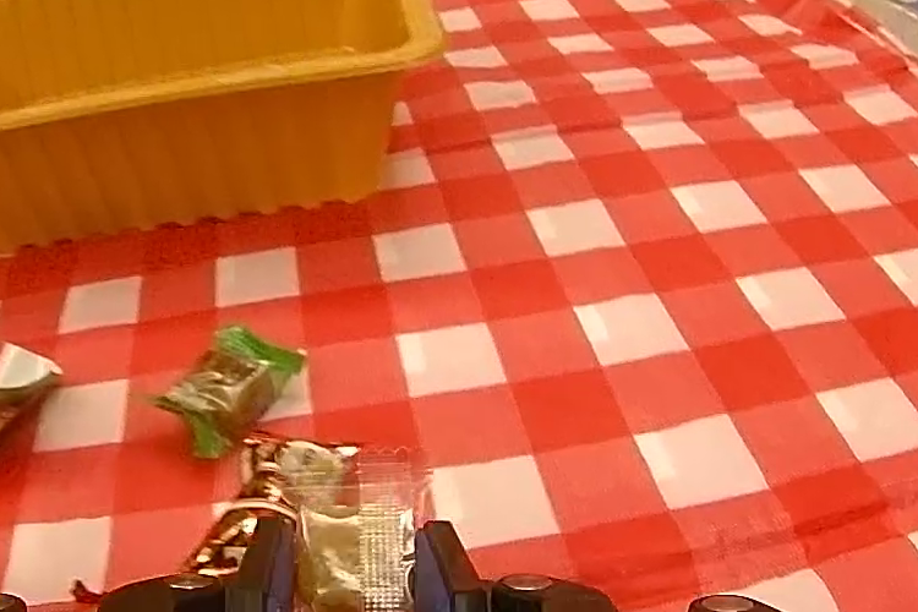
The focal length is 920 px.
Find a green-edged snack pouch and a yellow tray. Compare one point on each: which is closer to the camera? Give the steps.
Green-edged snack pouch: pixel (242, 373), depth ≈ 25.8 cm
Yellow tray: pixel (242, 114), depth ≈ 30.5 cm
Comparison: 25.8 < 30.5
Closer to the camera: green-edged snack pouch
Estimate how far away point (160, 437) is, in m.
0.259
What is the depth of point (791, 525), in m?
0.203
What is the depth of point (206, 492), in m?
0.241
